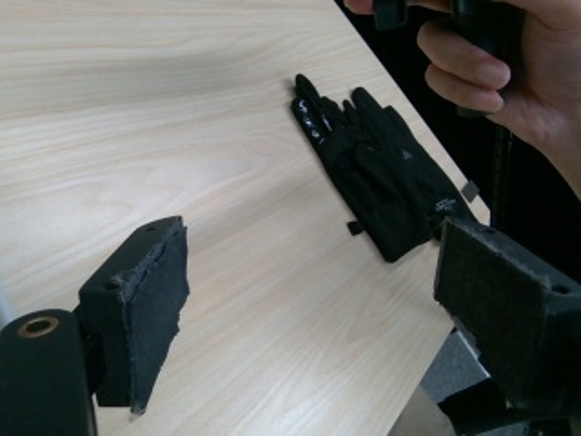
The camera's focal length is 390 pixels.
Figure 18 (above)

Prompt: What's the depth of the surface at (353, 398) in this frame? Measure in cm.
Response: 28.8

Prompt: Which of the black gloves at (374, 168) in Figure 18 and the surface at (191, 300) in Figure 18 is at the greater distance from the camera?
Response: black gloves at (374, 168) in Figure 18

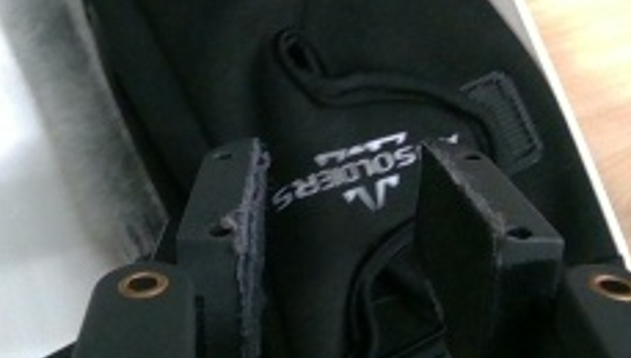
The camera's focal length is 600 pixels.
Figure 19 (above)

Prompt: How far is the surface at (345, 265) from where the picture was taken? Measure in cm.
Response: 13.5

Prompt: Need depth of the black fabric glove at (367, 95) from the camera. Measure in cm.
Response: 14.0

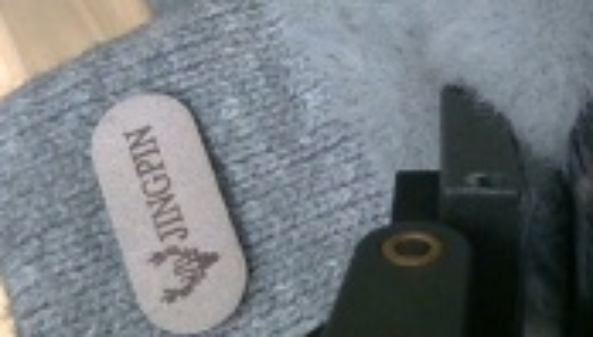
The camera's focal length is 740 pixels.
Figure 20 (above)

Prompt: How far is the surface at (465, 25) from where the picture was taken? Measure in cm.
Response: 11.4

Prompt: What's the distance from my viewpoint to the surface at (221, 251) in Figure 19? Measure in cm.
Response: 7.3

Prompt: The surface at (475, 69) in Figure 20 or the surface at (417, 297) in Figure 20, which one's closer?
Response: surface at (417, 297) in Figure 20

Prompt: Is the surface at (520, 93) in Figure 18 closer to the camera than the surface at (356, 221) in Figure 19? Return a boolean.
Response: false

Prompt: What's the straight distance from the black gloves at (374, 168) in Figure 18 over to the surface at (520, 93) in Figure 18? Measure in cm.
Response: 19.5

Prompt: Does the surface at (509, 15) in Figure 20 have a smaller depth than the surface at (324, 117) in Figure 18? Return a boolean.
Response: true

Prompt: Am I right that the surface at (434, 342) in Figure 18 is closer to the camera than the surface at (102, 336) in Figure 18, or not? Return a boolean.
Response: false

